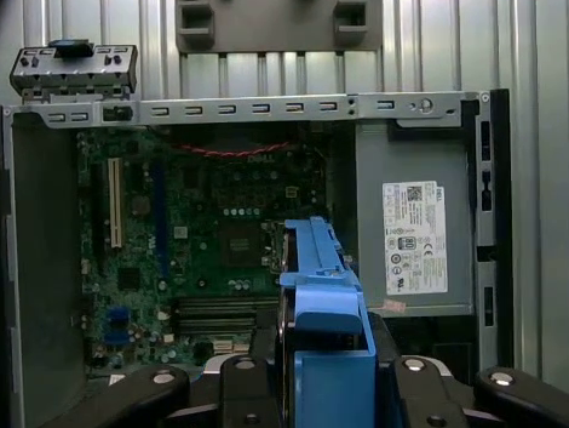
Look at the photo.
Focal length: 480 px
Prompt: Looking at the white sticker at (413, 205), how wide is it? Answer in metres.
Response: 0.041 m

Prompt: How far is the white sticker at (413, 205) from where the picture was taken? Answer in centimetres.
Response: 33.0 cm

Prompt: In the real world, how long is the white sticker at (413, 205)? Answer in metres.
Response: 0.077 m

